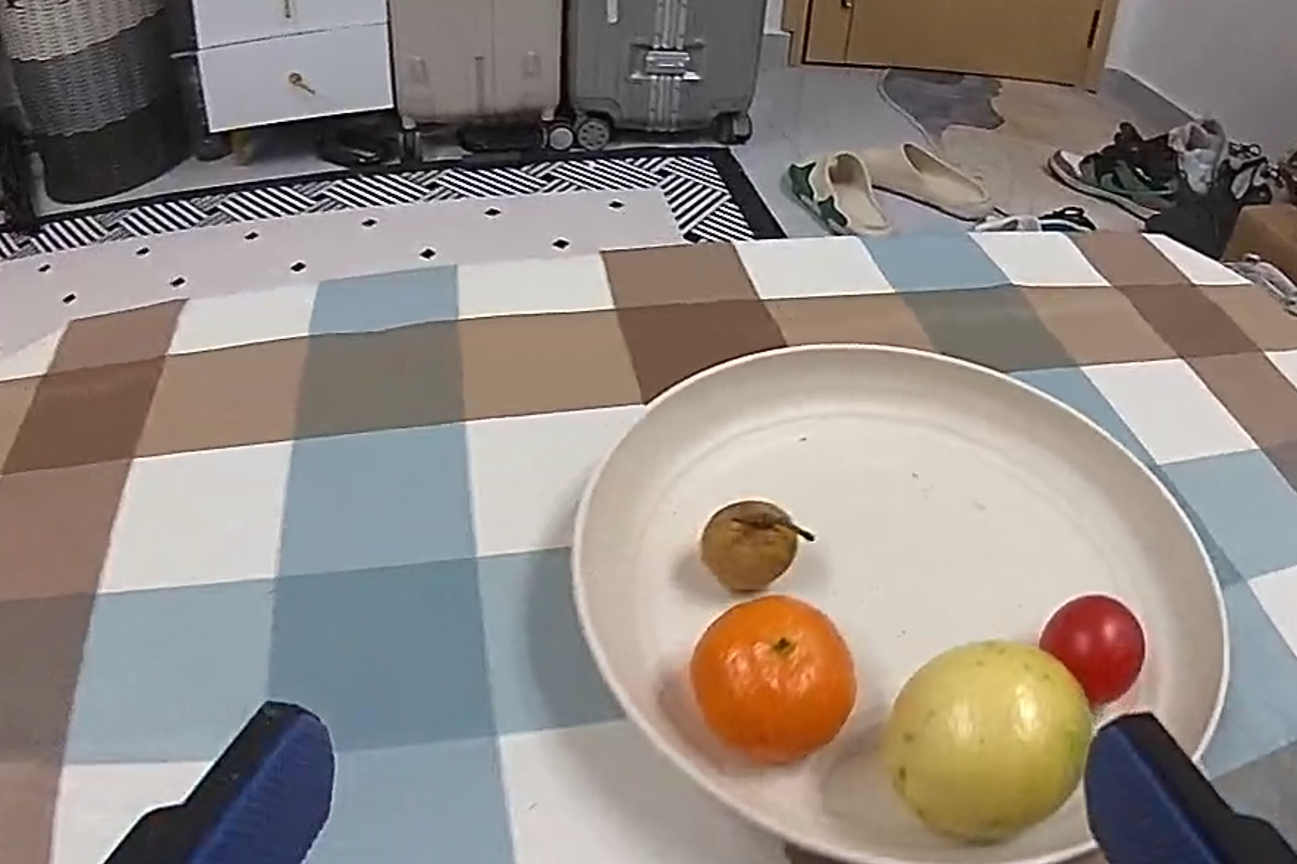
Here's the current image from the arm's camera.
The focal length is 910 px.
**Question:** From the camera's viewpoint, should the red tomato @ (x=1092, y=646) be moved right or left to close the sideways gap to the small brown fruit @ (x=750, y=543)?
**Answer:** left

**Question:** Which way should the gripper drift, right or left, to steer clear of the yellow-green guava?
**Answer:** left

**Question:** Which side of the yellow-green guava needs a block so the small brown fruit @ (x=750, y=543) can't slide sideways into it, right or left, from the camera's view?
**Answer:** left

**Question:** If the image is read out row by row starting from the top, is the small brown fruit @ (x=750, y=543) reached after the yellow-green guava?
**Answer:** no

